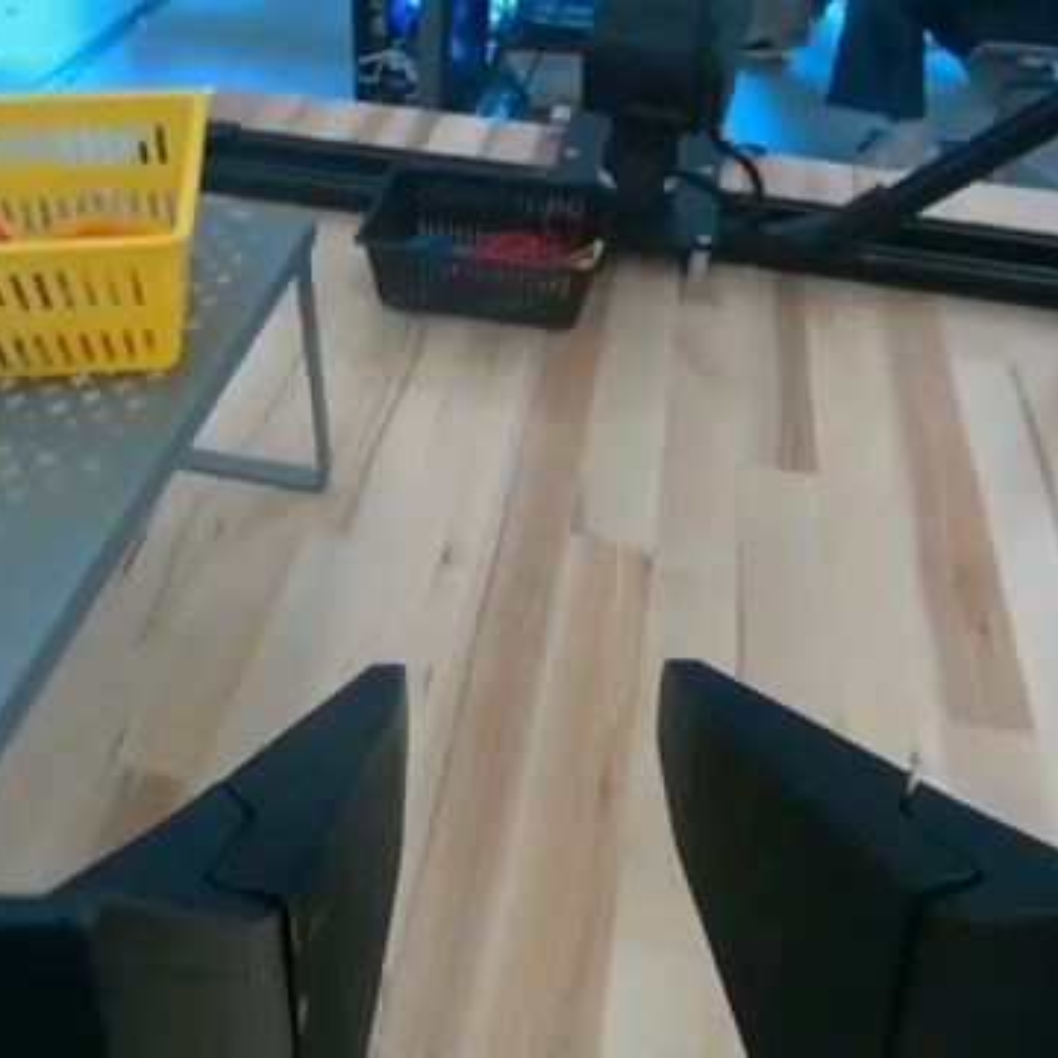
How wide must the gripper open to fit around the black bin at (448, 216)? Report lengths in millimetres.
172 millimetres
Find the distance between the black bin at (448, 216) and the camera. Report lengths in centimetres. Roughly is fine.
70 centimetres
